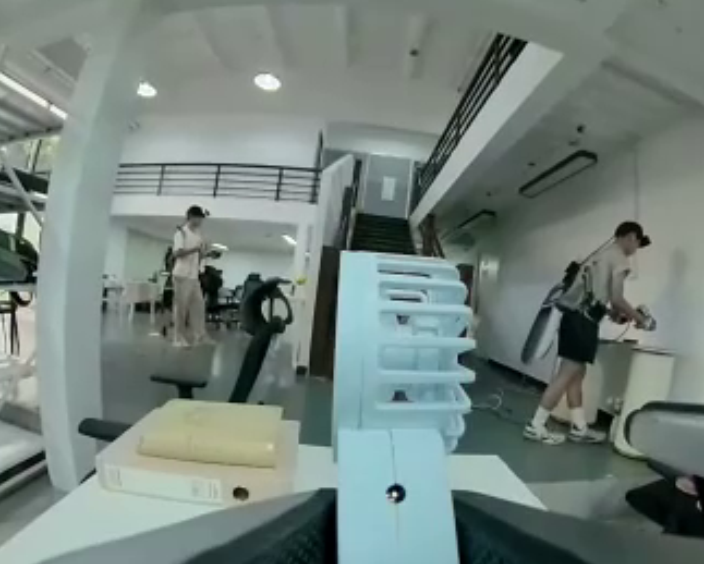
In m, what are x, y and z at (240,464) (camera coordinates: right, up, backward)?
(-0.172, -0.272, -0.436)

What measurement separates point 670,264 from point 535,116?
1.507 metres

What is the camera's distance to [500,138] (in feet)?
8.496

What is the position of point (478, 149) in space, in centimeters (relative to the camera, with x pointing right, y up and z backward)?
(118.1, 129.5, -294.6)

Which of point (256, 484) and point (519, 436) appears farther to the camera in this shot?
point (519, 436)

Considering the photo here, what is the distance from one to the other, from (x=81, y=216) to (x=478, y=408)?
9.712 feet

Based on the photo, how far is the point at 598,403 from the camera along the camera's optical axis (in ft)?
6.806

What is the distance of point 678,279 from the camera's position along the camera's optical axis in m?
1.745

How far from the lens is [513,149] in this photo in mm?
3140

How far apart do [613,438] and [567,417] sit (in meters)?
0.456

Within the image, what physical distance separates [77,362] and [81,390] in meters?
0.143

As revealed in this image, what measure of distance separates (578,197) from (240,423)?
12.592 feet

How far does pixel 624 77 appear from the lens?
65.82 inches

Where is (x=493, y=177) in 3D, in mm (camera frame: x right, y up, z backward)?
(1761, 1359, -3903)

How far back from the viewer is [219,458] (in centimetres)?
43.1

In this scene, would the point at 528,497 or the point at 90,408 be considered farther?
the point at 90,408

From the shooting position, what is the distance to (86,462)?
1242mm

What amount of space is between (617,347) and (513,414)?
0.990m

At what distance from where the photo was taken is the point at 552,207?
3.533 metres

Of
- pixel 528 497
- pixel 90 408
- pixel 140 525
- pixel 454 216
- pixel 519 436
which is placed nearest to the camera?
pixel 140 525

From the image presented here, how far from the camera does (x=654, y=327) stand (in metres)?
1.822

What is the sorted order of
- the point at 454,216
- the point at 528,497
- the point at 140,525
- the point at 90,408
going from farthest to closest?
1. the point at 454,216
2. the point at 90,408
3. the point at 528,497
4. the point at 140,525

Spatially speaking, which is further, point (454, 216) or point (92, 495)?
point (454, 216)
